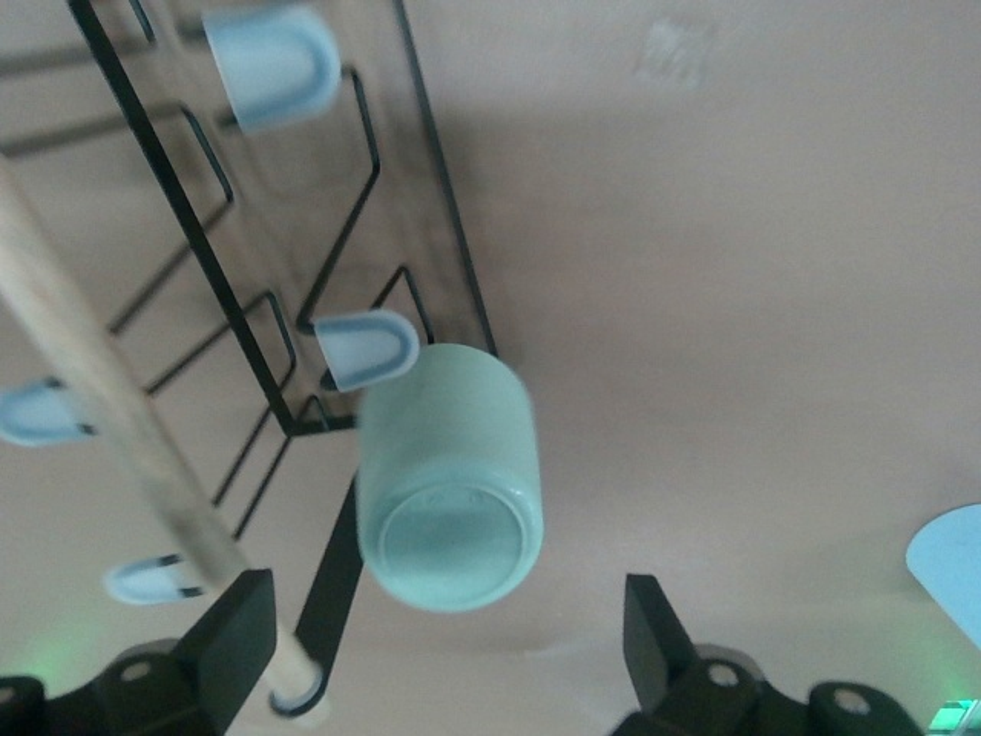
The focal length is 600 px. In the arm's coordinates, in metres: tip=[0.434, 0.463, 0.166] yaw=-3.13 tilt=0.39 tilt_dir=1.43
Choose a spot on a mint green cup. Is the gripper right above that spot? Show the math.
Mint green cup: pixel (451, 528)
Where the gripper would land: (467, 487)
Error right in the picture ≈ -0.006 m
Error up in the picture ≈ -0.017 m
Picture right, in the arm's axes = (cos(yaw), sin(yaw)) = (cos(-3.13), sin(-3.13)) = (-1.000, -0.012)
Picture up, in the arm's axes = (-sin(yaw), cos(yaw)) = (0.012, -1.000)
Move = error right × picture right + error up × picture up = -0.006 × (-1.000, -0.012) + (-0.017) × (0.012, -1.000) = (0.006, 0.017) m
Target = tip + move = (0.434, 0.463) + (0.006, 0.017) = (0.440, 0.480) m
Length of the move = √(0.006² + 0.017²) = 0.018 m
Lined up (within 0.02 m)? 0.018 < 0.02, so yes
